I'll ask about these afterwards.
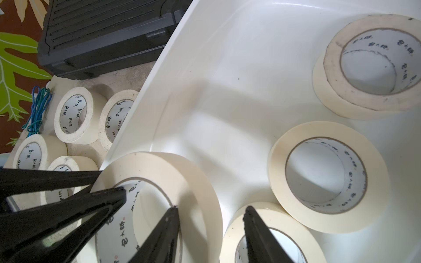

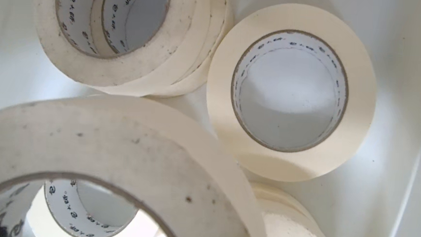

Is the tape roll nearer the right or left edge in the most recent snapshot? Right
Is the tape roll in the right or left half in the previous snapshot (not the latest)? Right
